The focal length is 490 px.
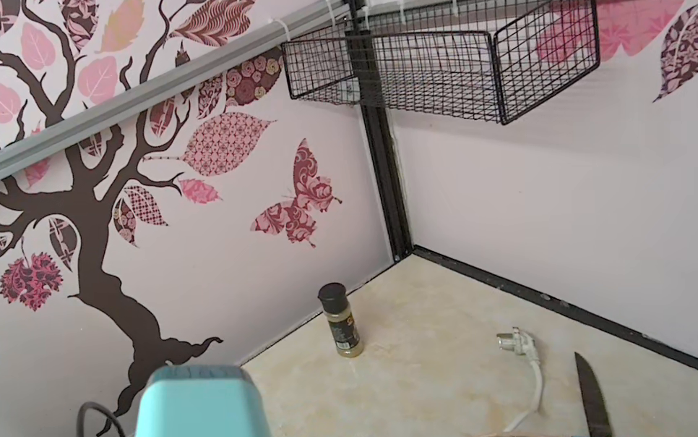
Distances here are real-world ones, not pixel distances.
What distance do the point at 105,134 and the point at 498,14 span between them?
1.758 feet

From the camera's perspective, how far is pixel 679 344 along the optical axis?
2.398 feet

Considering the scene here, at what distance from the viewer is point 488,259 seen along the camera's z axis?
0.90 m

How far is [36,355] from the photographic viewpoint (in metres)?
0.65

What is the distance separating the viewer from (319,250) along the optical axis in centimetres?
94.2

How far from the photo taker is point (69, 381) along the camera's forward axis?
690 mm

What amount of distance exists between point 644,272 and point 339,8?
0.53m

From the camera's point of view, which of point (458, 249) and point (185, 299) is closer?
point (185, 299)

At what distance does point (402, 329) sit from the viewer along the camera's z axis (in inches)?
32.04

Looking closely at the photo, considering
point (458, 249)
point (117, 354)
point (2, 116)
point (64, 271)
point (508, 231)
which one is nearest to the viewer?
point (2, 116)

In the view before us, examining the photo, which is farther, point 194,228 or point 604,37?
point 194,228

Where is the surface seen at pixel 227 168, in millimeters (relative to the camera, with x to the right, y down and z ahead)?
(-201, -77, 783)

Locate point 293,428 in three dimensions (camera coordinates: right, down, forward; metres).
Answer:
(-0.080, 0.269, 0.675)

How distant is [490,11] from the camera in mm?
677

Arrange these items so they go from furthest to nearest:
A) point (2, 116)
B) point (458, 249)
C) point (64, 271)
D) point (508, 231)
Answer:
point (458, 249) → point (508, 231) → point (64, 271) → point (2, 116)

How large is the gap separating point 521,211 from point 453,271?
17.0 cm

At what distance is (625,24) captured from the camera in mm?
614

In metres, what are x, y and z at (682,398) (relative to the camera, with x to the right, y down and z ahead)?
(0.338, 0.179, 0.647)

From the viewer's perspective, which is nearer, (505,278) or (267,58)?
(267,58)

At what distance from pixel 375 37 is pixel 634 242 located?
402 mm

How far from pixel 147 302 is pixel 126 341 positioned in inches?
2.73

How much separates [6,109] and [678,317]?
870 millimetres

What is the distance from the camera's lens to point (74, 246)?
0.65m
